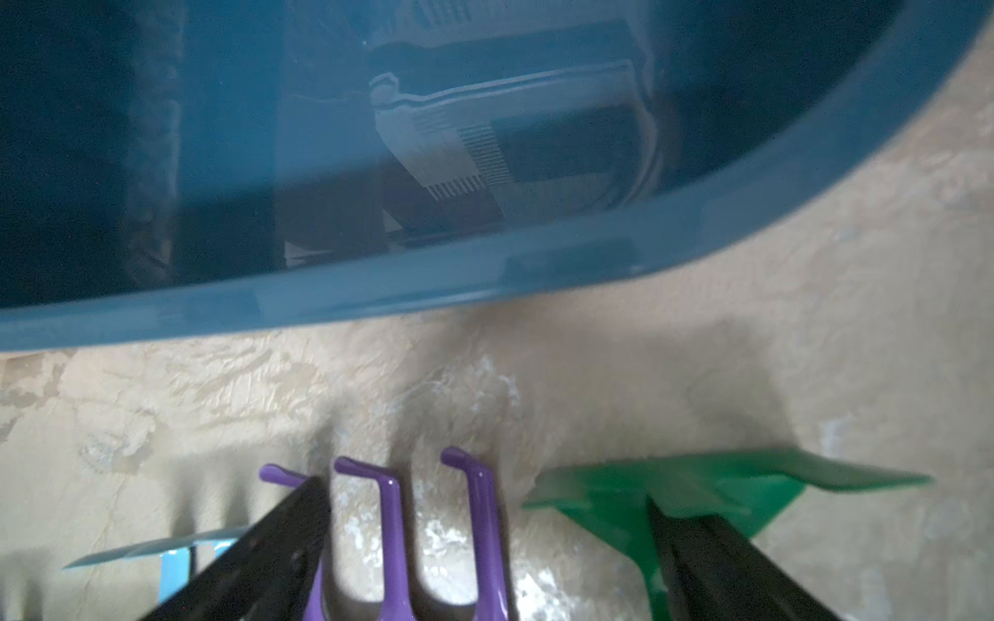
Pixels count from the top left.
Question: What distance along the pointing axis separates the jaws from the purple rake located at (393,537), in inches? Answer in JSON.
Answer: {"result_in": 0.4}

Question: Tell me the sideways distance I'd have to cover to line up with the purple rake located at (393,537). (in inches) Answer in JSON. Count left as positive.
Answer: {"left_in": 1.3}

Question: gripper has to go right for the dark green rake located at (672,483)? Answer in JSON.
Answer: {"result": true}

